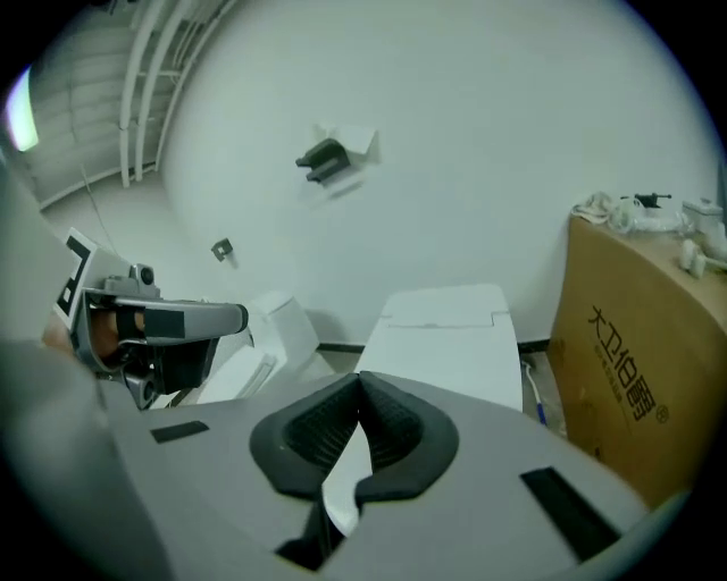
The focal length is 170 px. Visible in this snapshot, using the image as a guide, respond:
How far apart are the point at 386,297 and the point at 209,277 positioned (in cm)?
197.9

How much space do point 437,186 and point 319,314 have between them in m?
0.935

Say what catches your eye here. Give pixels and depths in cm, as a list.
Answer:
- white toilet (445, 340): 43.2 cm

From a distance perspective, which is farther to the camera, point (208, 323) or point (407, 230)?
point (407, 230)

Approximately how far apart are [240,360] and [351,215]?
34.34 inches

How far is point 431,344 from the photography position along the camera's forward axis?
44.8 cm

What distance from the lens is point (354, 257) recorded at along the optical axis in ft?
2.534

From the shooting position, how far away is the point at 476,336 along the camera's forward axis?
1.299 feet

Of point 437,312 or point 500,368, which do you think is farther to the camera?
point 437,312

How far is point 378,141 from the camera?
49.2cm

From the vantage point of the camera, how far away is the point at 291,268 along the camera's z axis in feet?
3.166

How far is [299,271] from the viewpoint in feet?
3.132

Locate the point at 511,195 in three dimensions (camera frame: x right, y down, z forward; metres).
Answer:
(0.490, -0.303, 0.420)

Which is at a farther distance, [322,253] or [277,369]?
[322,253]

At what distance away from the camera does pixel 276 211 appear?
80.7 cm

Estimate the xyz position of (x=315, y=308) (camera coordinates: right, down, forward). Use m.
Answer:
(-0.299, 0.129, 1.065)

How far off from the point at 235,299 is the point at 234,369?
41.91 inches

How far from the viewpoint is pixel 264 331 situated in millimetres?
791
